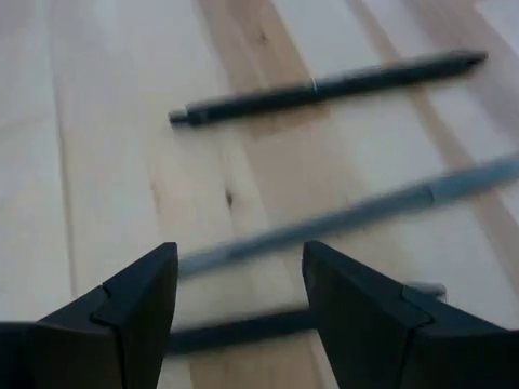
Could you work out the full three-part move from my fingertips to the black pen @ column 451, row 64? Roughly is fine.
10 cm to the right / 6 cm up / 7 cm forward
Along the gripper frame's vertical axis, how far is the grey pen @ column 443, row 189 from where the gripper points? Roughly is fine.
1 cm up
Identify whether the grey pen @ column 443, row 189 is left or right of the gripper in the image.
Right
